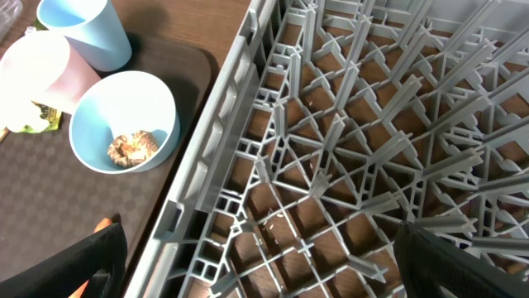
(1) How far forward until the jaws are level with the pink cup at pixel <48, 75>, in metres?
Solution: Roughly 0.212m ahead of the tips.
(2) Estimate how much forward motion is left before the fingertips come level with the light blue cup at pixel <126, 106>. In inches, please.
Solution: Roughly 9.7in.
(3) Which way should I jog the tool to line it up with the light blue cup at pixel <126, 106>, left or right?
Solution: Pretty sure it's left.
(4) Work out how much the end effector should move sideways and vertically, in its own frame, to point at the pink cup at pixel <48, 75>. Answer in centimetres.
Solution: It's 22.6cm left and 2.4cm up in the gripper's frame.
